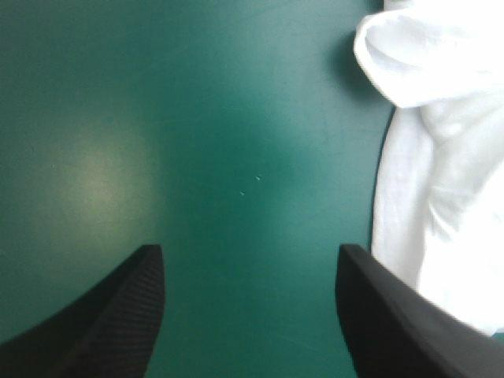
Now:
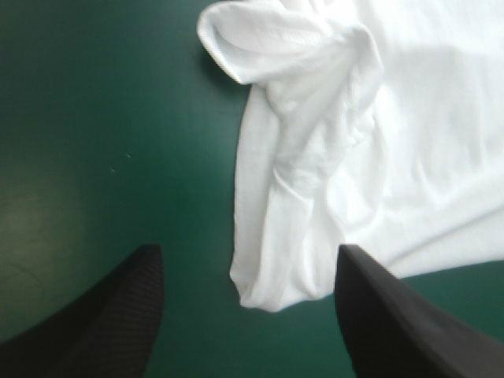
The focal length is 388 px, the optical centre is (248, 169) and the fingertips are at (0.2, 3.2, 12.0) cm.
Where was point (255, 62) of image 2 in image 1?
[415, 80]
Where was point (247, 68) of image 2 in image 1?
[406, 87]
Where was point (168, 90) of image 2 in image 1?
[301, 105]
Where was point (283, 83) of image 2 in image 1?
[447, 102]
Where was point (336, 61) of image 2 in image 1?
out of view
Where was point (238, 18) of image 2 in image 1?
[403, 29]
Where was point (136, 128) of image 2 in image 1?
[266, 148]
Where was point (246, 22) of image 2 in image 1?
[414, 33]
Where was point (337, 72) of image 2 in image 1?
out of view
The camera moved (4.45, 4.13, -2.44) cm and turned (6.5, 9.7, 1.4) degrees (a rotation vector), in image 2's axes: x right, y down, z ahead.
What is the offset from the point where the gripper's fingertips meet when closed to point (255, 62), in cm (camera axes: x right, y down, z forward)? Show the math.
Same point in image 1: (415, 80)
Lens distortion: small
Without the rotation = (415, 80) rotated by (-6.5, -9.7, -1.4) degrees = (338, 126)
Shift in x = 338 - 255 = 83 px
Pixels from centre = 338 - 248 = 90 px
Depth = (focal length * move right - pixels from centre * move ahead) / shift = (388 * 4.45 - 90 * (-2.44)) / 83 = (1726.6 - (-219.6)) / 83 = 1946.2 / 83 = 23.4 cm
Right of the camera = (x - centre x) * depth / focal length = (255 - 248) * 23.4 / 388 = 0.4 cm
Down from the camera = (y - centre y) * depth / focal length = (62 - 169) * 23.4 / 388 = -6.5 cm
From the fingertips = (right, down, depth) - fingertips = (0.4, -6.5, 23.4) - (0.2, 3.2, 12.0) = (0.2, -9.7, 11.4) cm
Is that point where the fingertips would close? no
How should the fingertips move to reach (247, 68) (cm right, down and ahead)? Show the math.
Same point in image 1: (406, 87)
Lens distortion: small
Without the rotation = (406, 87) rotated by (-6.5, -9.7, -1.4) degrees = (330, 132)
Shift in x = 330 - 247 = 83 px
Pixels from centre = 330 - 248 = 82 px
Depth = (focal length * move right - pixels from centre * move ahead) / shift = (388 * 4.45 - 82 * (-2.44)) / 83 = (1726.6 - (-200.08)) / 83 = 1926.68 / 83 = 23.2 cm
Right of the camera = (x - centre x) * depth / focal length = (247 - 248) * 23.2 / 388 = -0.1 cm
Down from the camera = (y - centre y) * depth / focal length = (68 - 169) * 23.2 / 388 = -6.0 cm
From the fingertips = (right, down, depth) - fingertips = (-0.1, -6.0, 23.2) - (0.2, 3.2, 12.0) = (-0.3, -9.2, 11.2) cm
Is that point where the fingertips would close? no
